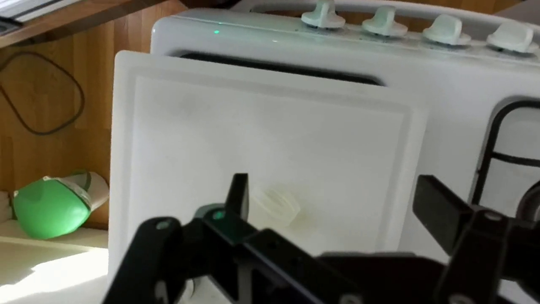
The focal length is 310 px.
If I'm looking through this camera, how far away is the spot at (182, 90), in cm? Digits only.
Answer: 28
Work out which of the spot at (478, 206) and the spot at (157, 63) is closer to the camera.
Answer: spot at (478, 206)
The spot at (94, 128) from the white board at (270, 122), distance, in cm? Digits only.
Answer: 132
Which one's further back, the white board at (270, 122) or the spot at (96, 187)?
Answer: spot at (96, 187)
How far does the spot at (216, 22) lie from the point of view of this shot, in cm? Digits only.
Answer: 32
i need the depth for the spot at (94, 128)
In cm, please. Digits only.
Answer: 135
